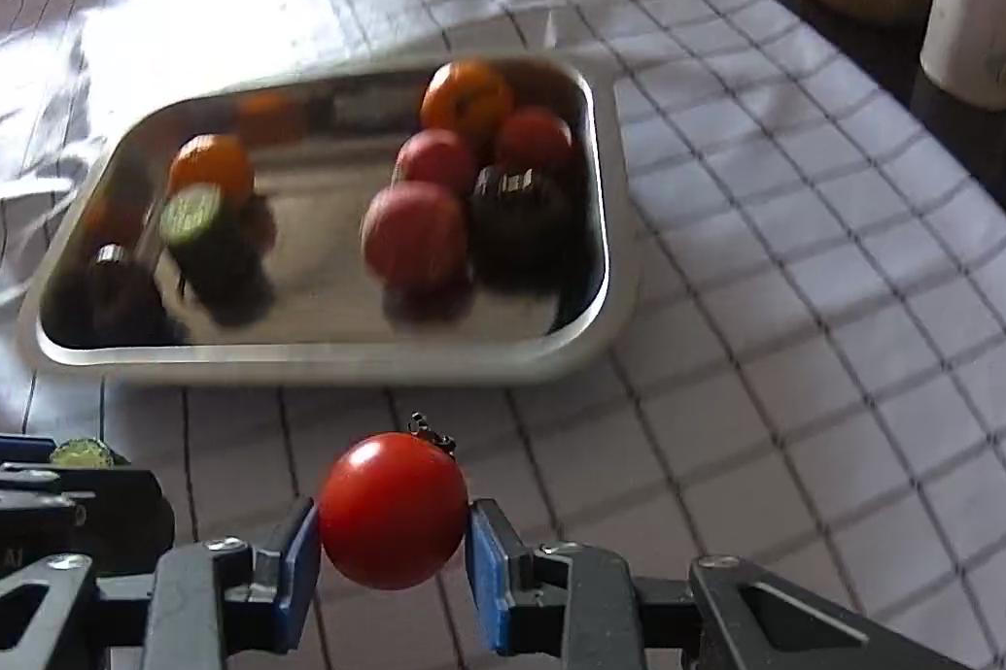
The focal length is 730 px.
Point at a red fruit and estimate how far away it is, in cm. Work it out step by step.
Location: (441, 158)
Edges: (401, 148), (476, 170)
Size in pixels = sqrt((476 - 401)**2 + (170 - 148)**2) = 78 px
Actual size ~ 3.2 cm
Distance from the camera = focal length * actual size / size in pixels = 730 * 3.2 / 78 = 29.9 cm
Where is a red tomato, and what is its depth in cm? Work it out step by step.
Location: (393, 500)
Edges: (348, 578), (436, 445)
Size in pixels = sqrt((436 - 348)**2 + (578 - 445)**2) = 159 px
Actual size ~ 3.0 cm
Distance from the camera = focal length * actual size / size in pixels = 730 * 3.0 / 159 = 13.8 cm
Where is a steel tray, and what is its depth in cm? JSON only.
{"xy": [323, 141], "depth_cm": 34.7}
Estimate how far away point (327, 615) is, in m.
0.220
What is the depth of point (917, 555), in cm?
18.1
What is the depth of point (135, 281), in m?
0.290
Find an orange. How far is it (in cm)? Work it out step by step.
Location: (468, 97)
Edges: (430, 85), (507, 115)
Size in pixels = sqrt((507 - 430)**2 + (115 - 85)**2) = 83 px
Actual size ~ 3.6 cm
Distance from the camera = focal length * actual size / size in pixels = 730 * 3.6 / 83 = 31.7 cm
